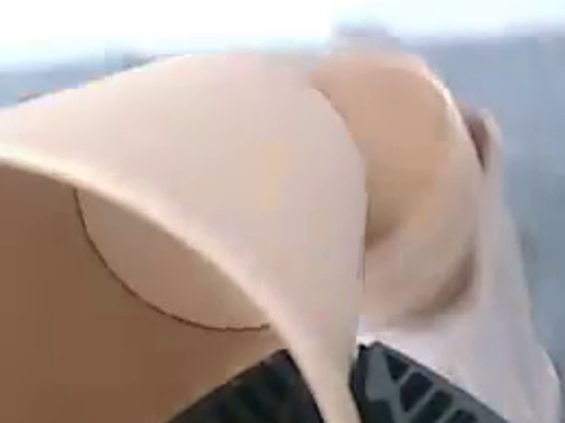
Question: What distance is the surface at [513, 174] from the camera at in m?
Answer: approx. 0.455 metres

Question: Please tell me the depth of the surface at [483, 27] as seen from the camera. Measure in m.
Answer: approx. 0.509 metres

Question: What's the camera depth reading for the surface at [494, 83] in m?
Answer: approx. 0.491 metres

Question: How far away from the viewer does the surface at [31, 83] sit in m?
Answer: approx. 0.608 metres

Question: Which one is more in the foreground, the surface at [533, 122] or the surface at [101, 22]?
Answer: the surface at [533, 122]

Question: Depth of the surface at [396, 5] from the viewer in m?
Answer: approx. 0.509 metres

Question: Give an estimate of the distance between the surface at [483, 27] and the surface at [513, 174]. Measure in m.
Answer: approx. 0.097 metres

